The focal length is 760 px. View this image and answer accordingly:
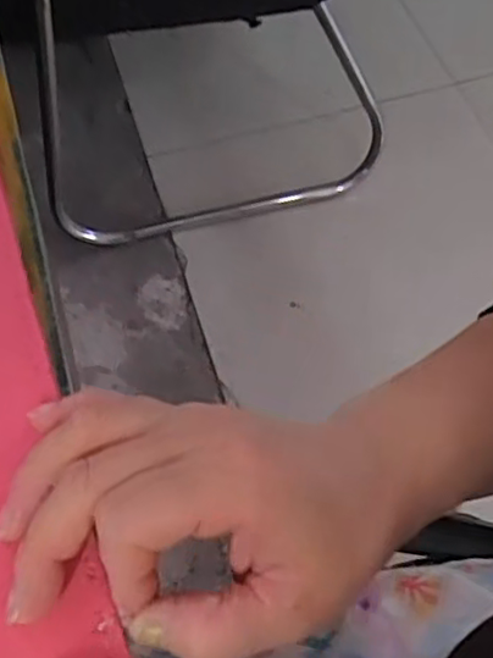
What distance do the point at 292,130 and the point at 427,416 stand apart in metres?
1.080

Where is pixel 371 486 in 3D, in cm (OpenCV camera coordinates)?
(4.0, 4.9, 24.3)

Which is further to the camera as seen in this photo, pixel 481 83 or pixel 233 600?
pixel 481 83

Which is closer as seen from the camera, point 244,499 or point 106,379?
point 244,499

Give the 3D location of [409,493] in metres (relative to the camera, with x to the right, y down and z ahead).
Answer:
(0.054, 0.054, 0.254)

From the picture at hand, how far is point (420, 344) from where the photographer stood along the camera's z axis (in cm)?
112.7

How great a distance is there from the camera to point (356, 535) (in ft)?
0.776

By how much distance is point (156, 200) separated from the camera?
1268 millimetres

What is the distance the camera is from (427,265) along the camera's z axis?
1.175 metres

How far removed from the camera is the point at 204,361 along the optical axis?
1.100 m

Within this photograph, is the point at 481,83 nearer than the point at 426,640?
No

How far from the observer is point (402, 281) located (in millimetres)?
1168

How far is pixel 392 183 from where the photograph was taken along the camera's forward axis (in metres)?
1.200

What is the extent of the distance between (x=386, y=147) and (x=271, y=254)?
0.269 m

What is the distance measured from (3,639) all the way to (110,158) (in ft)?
3.555

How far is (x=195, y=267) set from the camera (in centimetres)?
117.6

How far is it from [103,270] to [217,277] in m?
0.183

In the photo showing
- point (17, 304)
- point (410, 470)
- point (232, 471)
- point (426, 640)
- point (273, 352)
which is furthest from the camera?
point (273, 352)

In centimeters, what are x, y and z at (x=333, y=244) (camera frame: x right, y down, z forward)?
(13.6, -13.2, 118.0)

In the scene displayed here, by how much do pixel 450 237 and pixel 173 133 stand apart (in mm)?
485

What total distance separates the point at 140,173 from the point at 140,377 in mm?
368

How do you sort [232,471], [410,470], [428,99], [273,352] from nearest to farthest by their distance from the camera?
[232,471] < [410,470] < [273,352] < [428,99]

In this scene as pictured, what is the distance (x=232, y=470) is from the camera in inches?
8.53
